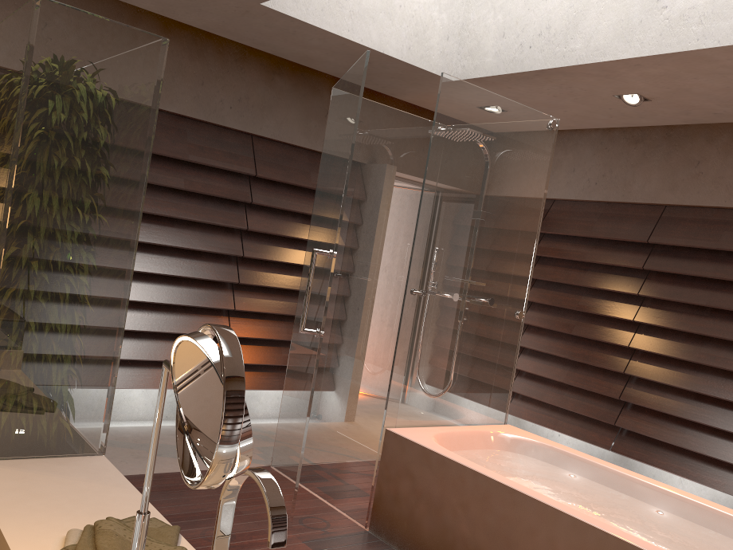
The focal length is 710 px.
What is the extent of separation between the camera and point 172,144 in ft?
14.9

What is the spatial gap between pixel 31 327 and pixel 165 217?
2866 mm

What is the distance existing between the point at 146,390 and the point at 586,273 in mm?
3349

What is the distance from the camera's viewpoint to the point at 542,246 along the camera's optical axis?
5776mm

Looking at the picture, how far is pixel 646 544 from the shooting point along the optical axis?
7.71ft

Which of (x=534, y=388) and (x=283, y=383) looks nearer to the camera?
(x=283, y=383)

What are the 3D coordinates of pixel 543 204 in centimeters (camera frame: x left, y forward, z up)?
(-97, 388, 39)

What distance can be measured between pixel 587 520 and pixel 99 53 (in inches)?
85.5

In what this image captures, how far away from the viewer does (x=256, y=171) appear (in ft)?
16.1

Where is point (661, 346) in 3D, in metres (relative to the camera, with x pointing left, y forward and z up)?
(-2.04, 4.89, -0.49)

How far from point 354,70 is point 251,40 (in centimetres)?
133

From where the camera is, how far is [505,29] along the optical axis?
428 centimetres

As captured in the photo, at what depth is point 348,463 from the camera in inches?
172

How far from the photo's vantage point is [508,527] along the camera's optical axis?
2738 millimetres

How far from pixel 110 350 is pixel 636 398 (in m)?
4.02

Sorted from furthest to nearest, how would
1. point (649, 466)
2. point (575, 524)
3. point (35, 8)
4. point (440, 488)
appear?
point (649, 466), point (440, 488), point (575, 524), point (35, 8)

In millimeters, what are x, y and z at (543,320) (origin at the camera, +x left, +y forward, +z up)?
(-1422, 5676, -361)

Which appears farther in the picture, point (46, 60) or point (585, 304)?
point (585, 304)

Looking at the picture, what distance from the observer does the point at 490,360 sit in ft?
12.4

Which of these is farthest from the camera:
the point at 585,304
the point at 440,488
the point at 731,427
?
the point at 585,304

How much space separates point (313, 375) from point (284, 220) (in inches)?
84.8

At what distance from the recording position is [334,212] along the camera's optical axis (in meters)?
3.33

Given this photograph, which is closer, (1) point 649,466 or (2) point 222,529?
(2) point 222,529
